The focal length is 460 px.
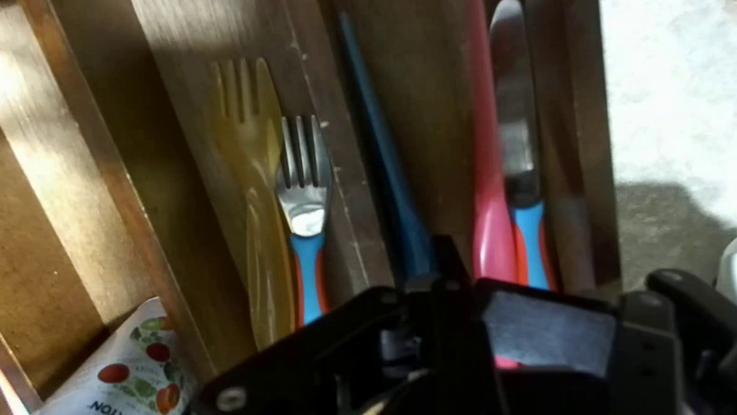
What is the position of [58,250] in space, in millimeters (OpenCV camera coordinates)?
(-132, 18, 197)

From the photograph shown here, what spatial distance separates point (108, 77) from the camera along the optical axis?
143mm

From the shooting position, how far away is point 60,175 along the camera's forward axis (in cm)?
18.9

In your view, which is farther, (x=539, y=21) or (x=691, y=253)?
(x=691, y=253)

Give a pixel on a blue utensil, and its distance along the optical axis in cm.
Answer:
[397,186], 16.2 cm

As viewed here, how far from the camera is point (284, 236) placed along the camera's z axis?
0.187 meters

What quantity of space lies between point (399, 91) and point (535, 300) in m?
0.088

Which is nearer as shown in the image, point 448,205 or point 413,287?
point 413,287

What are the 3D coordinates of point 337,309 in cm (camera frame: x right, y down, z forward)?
(-0.8, 2.6, 11.5)

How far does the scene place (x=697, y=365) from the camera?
0.097 m

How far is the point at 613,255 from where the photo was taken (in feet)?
0.472

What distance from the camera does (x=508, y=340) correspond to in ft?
0.358

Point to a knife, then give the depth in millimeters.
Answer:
(519, 130), 161 millimeters

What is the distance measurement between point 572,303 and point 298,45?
3.90 inches

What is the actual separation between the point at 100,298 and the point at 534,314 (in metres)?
0.190

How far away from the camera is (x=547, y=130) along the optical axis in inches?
6.13

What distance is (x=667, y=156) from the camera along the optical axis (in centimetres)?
82.2

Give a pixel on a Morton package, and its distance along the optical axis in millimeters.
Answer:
(133, 374), 155 millimeters

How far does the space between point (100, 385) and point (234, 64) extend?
117 millimetres

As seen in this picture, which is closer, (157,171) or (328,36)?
(328,36)
